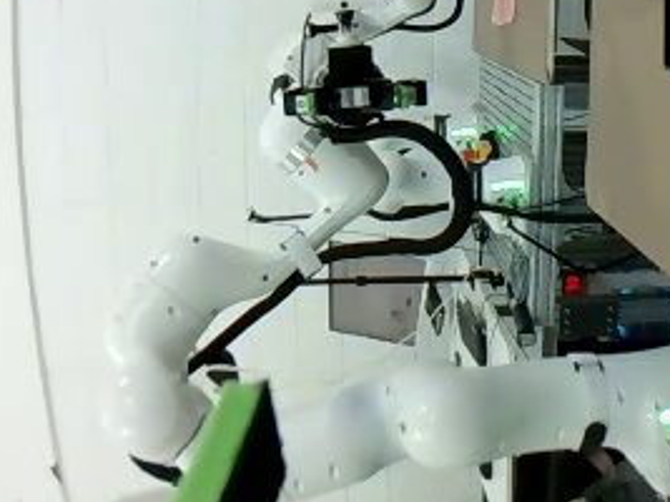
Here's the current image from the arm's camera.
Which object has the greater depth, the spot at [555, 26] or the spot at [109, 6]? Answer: The spot at [109, 6]
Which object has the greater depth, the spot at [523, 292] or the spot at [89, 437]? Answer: The spot at [89, 437]
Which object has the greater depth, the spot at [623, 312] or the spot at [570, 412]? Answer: The spot at [623, 312]
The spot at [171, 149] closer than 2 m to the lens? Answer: No
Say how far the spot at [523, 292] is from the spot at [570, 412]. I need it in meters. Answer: ~1.26 m
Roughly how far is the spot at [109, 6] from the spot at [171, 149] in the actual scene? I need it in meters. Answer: ~0.60 m
